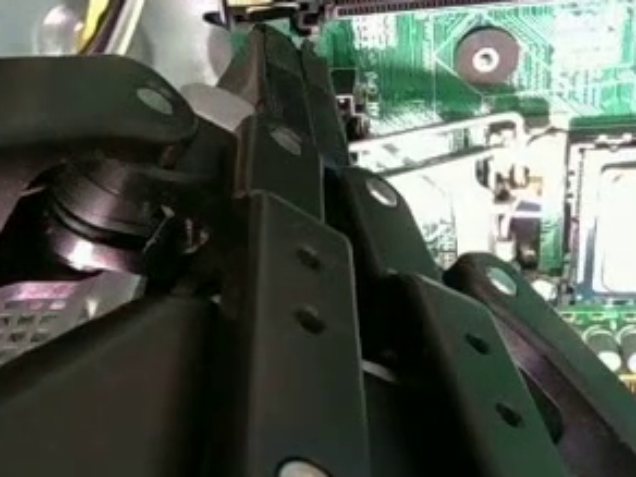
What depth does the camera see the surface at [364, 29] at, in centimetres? 17 centimetres
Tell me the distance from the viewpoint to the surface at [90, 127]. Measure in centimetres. 10 centimetres
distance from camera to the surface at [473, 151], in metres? 0.18 metres
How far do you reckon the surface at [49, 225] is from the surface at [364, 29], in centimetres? 8 centimetres
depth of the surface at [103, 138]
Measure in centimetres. 11 centimetres
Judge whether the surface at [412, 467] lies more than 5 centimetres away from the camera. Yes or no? yes
